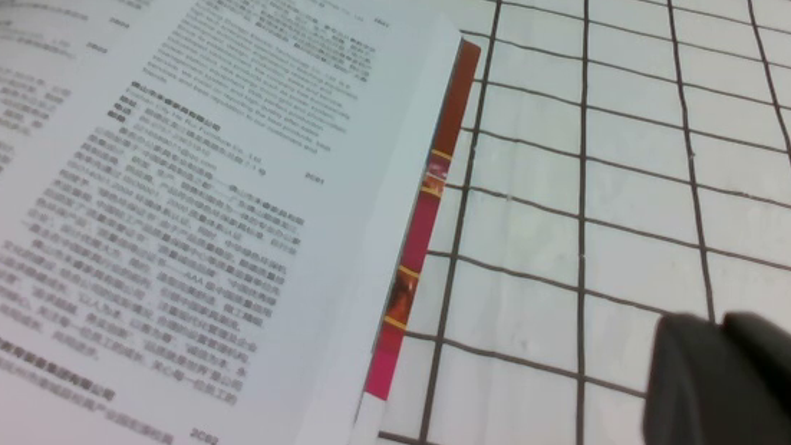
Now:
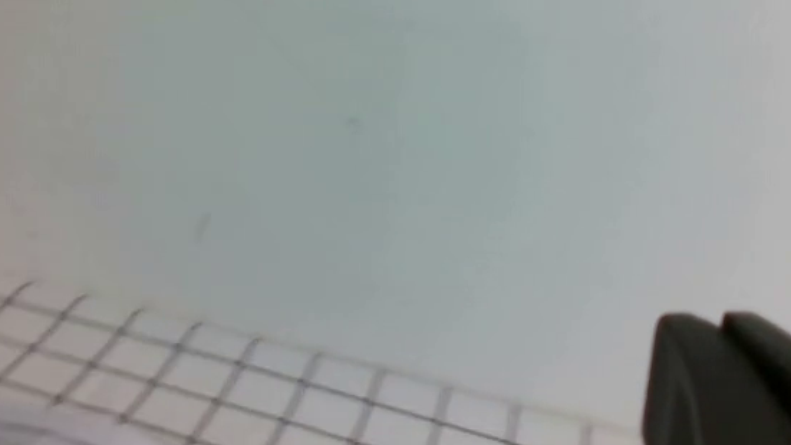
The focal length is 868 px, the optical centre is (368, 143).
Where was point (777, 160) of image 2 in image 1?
out of view
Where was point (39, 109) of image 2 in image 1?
out of view
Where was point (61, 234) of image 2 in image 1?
out of view
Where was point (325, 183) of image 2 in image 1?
out of view
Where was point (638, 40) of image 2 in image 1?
out of view
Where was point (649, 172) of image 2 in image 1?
out of view
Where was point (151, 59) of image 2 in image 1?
out of view
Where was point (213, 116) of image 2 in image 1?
out of view
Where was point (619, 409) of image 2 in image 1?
out of view
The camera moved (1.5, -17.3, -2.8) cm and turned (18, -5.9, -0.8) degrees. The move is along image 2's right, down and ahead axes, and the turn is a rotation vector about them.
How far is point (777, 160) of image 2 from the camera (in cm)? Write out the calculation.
Same point in image 1: out of view, so can't triangulate
Estimated depth ≈ 48.8 cm
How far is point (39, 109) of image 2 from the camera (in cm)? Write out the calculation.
Same point in image 1: out of view, so can't triangulate
Estimated depth ≈ 63.4 cm
